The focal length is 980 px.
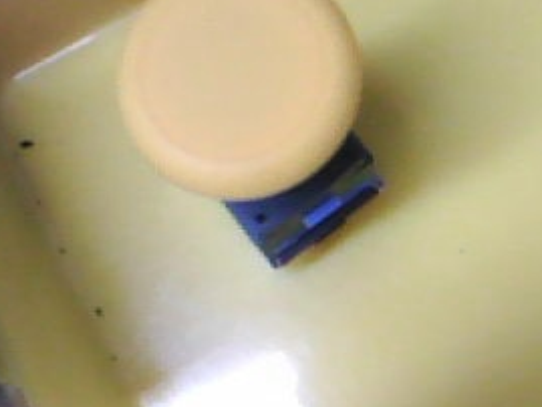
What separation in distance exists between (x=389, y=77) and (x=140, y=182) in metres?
0.065

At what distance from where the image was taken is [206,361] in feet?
0.747

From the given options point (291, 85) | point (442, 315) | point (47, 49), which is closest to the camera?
point (291, 85)

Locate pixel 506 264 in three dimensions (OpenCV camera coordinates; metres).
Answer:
(0.054, 0.014, 0.224)

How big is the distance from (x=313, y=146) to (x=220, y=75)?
0.75 inches

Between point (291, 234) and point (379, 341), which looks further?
point (379, 341)

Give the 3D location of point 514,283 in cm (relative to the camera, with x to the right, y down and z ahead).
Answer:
(5.6, 1.8, 22.3)

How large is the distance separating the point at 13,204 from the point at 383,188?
0.086 m

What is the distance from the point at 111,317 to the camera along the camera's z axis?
0.232 m

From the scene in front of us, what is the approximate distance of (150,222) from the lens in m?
0.236

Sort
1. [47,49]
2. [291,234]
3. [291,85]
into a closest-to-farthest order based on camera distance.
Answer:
[291,85] < [291,234] < [47,49]

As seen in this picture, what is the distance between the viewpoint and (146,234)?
236 mm

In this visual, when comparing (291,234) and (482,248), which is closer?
(291,234)

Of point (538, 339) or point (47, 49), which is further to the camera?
point (47, 49)

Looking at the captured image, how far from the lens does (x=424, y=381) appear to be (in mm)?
221

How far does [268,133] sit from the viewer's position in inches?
6.19

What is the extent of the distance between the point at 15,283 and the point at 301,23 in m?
0.095

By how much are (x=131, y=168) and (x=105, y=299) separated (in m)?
0.032

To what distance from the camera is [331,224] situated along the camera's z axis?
0.215 meters

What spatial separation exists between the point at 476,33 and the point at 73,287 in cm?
11.3

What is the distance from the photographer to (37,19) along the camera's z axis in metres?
0.236

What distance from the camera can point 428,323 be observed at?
0.734 feet

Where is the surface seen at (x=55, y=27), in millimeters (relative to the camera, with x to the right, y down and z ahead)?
(-50, -41, 240)
